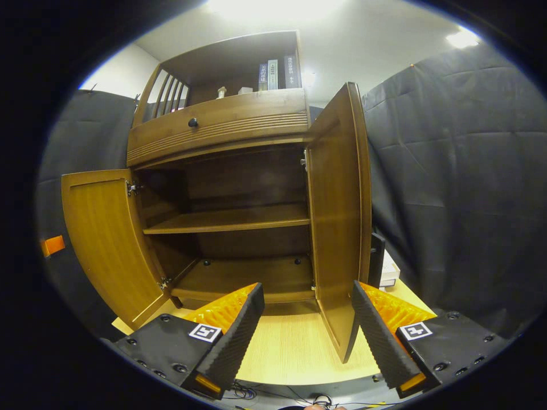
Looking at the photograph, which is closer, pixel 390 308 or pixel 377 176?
pixel 390 308

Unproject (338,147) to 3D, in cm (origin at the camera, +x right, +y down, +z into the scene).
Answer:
(6.8, -7.3, 18.1)

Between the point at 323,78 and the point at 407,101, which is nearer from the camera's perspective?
the point at 407,101

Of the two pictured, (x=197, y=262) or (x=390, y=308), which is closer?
(x=390, y=308)

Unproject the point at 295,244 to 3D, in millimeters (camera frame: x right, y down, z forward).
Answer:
(84, 178, 700)

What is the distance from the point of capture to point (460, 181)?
17.41 inches

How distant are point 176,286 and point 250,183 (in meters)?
0.506

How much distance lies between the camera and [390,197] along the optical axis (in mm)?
976

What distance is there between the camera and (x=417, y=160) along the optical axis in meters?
0.688

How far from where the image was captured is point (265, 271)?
0.604m

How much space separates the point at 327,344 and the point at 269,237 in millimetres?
482

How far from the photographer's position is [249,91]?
591 millimetres

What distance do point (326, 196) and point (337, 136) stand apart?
110mm

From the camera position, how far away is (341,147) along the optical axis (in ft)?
0.559

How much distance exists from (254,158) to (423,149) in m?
0.803

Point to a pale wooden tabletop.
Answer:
(283, 347)

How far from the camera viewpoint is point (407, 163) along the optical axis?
2.512 feet

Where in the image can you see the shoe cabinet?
[226, 211]

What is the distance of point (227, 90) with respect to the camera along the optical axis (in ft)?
2.036
